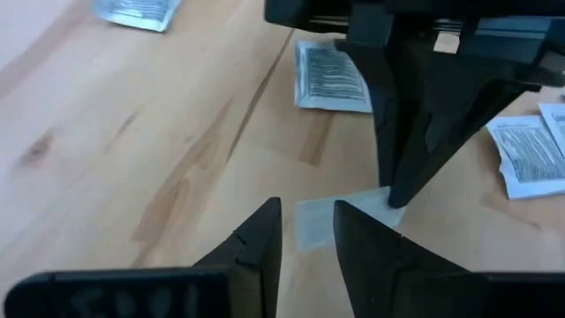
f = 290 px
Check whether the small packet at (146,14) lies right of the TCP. no
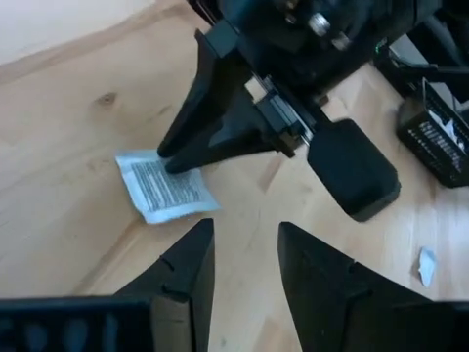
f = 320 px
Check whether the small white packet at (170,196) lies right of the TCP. no
